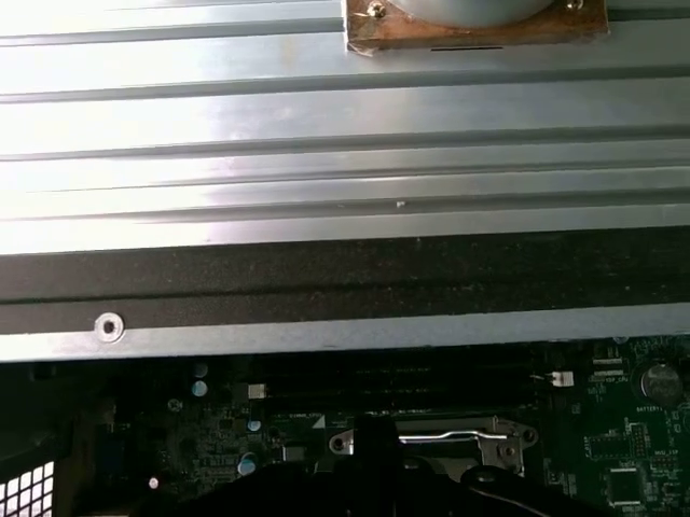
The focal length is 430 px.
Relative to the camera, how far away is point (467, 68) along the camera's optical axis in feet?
0.858

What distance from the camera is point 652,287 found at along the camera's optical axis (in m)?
0.072

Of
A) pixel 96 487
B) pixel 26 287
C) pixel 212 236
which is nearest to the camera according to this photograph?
pixel 26 287

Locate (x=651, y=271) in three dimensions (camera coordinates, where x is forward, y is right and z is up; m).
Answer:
(0.072, 0.052, -0.001)

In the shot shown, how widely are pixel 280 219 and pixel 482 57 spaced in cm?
15.9

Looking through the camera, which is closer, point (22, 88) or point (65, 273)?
point (65, 273)

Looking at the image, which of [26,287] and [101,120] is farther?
[101,120]

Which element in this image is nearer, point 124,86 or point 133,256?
point 133,256

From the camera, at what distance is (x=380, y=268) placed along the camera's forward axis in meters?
0.072

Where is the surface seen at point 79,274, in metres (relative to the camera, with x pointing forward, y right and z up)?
(0.072, -0.045, -0.002)

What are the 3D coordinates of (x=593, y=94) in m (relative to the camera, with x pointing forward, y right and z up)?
(0.259, 0.153, 0.105)

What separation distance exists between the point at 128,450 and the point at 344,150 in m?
0.200

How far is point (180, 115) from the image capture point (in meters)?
0.263

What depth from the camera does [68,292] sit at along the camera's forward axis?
7.2 centimetres

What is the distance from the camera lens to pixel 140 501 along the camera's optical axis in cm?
19.3

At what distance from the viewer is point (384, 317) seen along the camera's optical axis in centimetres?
7.2

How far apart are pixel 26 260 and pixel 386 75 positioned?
23.6cm

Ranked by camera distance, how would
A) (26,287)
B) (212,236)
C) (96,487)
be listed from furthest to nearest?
1. (212,236)
2. (96,487)
3. (26,287)

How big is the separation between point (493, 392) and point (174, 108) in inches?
9.70

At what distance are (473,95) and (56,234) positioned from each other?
26.7cm

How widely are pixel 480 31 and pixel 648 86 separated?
0.109m

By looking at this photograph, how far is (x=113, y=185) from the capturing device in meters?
0.259

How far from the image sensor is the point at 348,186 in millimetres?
257
